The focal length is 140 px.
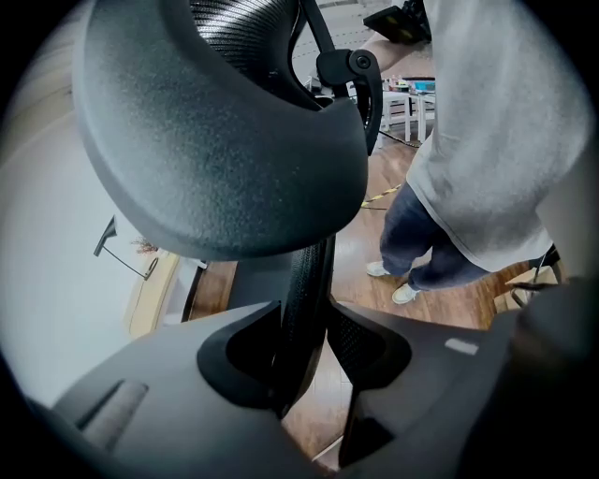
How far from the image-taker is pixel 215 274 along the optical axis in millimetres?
1535

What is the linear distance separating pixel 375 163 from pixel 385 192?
24.18 inches

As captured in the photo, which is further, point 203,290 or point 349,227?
point 203,290

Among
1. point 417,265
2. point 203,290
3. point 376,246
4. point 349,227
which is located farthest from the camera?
point 203,290

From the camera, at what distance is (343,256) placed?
1072 millimetres

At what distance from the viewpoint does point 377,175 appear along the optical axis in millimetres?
1449

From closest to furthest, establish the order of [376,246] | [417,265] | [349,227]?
[417,265] < [376,246] < [349,227]

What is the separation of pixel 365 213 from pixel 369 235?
0.790 ft

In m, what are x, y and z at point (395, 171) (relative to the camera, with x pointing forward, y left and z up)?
(1.383, -1.101, 0.743)

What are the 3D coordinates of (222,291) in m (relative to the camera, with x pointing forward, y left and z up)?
(1.342, 0.841, -0.603)

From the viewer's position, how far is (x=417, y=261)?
81.2cm

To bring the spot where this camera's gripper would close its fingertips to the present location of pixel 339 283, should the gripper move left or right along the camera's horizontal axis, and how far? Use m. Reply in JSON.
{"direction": "right", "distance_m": 0.267}

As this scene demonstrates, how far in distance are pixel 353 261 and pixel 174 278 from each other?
117.7cm

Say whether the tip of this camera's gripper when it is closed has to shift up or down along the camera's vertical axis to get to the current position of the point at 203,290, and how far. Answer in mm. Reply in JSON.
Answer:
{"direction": "down", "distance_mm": 618}

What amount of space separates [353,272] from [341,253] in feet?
0.626

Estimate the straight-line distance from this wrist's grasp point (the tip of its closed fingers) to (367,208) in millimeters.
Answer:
1329

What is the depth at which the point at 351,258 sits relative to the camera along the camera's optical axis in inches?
40.75

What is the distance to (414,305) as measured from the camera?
67.5 centimetres

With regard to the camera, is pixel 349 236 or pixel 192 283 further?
pixel 192 283

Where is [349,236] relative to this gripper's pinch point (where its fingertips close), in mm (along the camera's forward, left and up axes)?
(1044, -403, 46)

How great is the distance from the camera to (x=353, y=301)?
0.849m

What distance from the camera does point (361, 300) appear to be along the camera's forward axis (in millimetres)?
831

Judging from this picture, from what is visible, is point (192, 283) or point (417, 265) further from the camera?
point (192, 283)

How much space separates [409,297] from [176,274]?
137.9cm

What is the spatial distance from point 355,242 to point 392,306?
0.545 metres

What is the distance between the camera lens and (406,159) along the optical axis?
4.694 feet

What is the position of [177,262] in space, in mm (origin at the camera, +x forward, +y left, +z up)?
(650, 706, -156)
